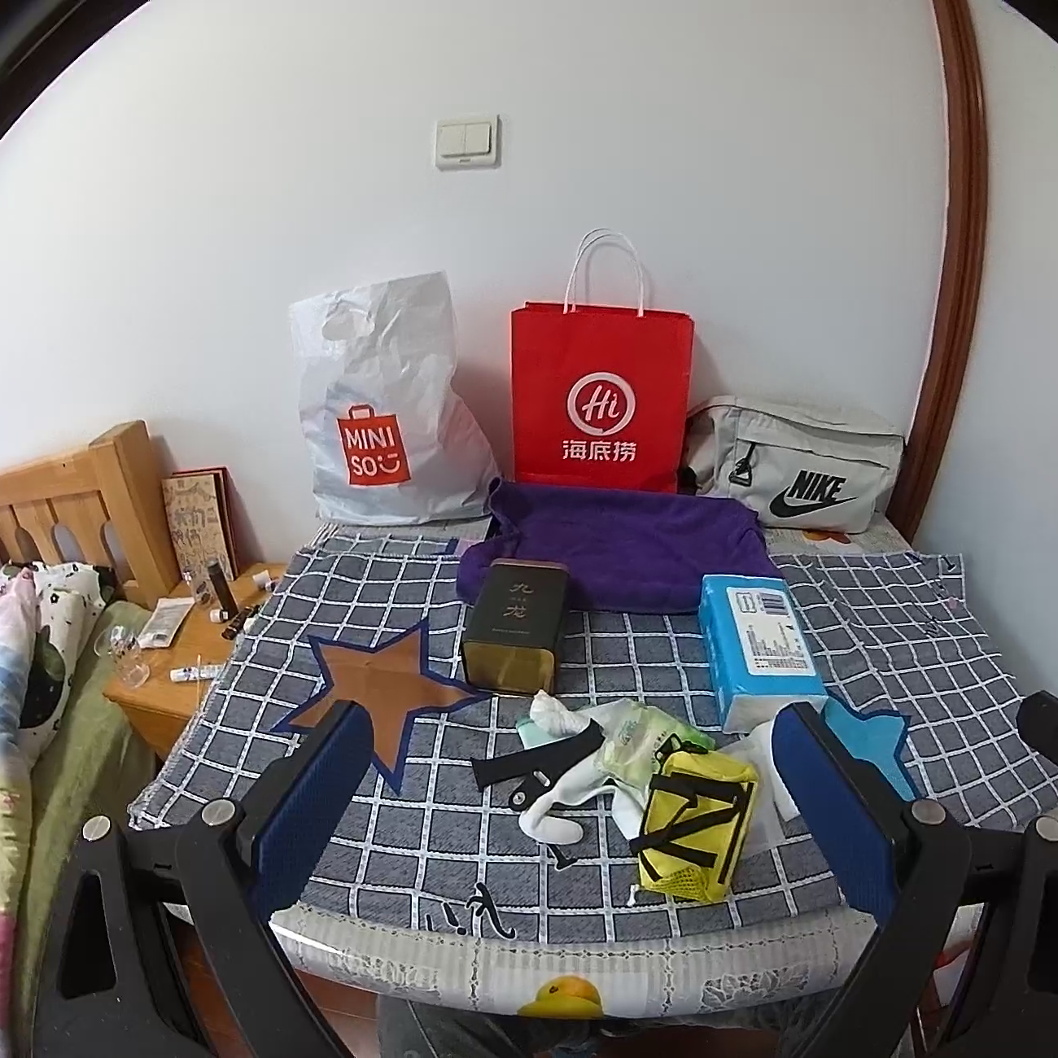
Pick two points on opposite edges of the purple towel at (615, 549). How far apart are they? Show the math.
Actual size ≈ 34.2 cm
Edge pixels: (482, 542), (768, 558)
Apparent size = √((768 − 482)² + (558 − 542)²) = 286 px
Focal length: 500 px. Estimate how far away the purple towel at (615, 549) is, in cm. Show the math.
Depth = focal length × actual size ÷ apparent size = 500 × 34.2 ÷ 286 = 59.8 cm
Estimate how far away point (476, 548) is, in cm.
53.8
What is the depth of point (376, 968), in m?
0.229
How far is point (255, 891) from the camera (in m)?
0.051
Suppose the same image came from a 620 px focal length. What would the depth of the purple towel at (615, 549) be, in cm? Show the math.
Depth = focal length × actual size ÷ apparent size = 620 × 34.2 ÷ 286 = 74.1 cm
